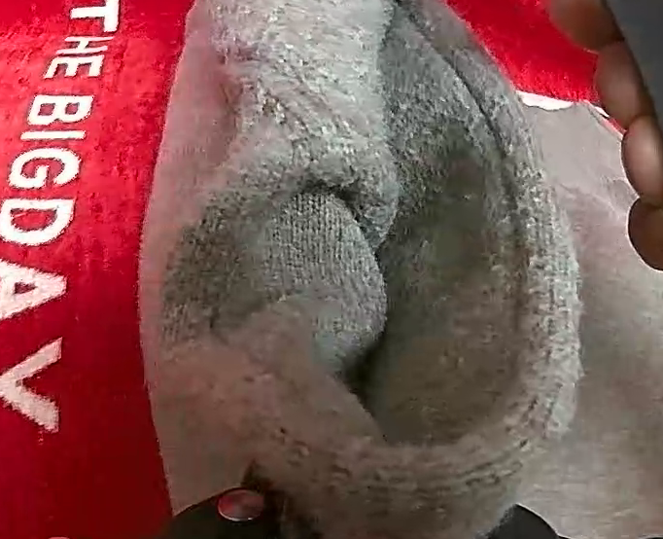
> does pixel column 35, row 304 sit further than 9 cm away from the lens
Yes
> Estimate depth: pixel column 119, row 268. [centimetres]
Around 22.3 cm
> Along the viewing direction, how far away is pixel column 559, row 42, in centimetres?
Around 37.3 cm
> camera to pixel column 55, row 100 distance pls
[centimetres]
Around 29.0 cm
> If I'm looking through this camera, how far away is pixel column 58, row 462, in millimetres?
Around 169 mm
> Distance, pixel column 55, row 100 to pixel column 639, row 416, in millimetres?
Around 320 mm
